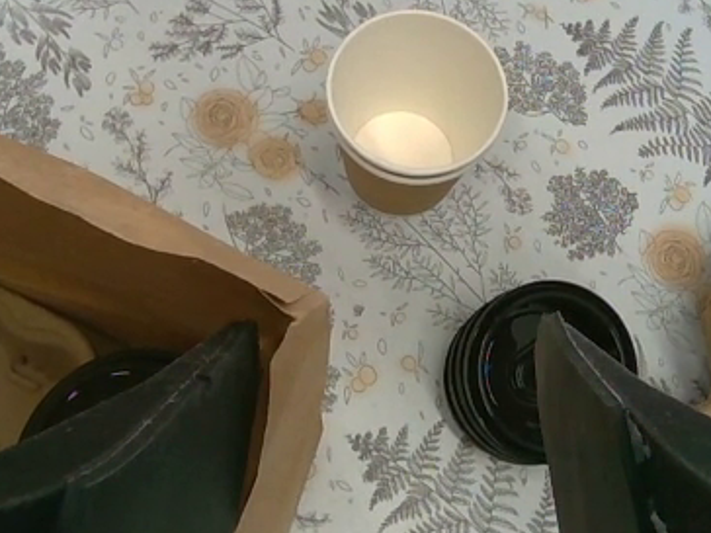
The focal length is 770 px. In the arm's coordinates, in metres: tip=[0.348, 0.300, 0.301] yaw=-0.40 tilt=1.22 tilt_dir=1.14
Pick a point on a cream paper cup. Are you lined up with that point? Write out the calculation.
Cream paper cup: at (415, 81)
Going straight down, the gripper lands at: (355, 455)
Offset right in the image ≈ 0.026 m
Offset up in the image ≈ 0.196 m
Image right, in the arm's axes = (cos(yaw), sin(yaw)) = (cos(-0.40), sin(-0.40)) = (0.921, -0.389)
Image up, in the arm's axes = (-sin(yaw), cos(yaw)) = (0.389, 0.921)
Move = offset right * image right + offset up * image up = 0.026 * (0.921, -0.389) + 0.196 * (0.389, 0.921) = (0.100, 0.170) m
New position = tip + move = (0.348, 0.300) + (0.100, 0.170) = (0.448, 0.470) m
Length of the move = sqrt(0.100^2 + 0.170^2) = 0.197 m
Lined up (within 0.02 m)? 0.197 >= 0.02, so no
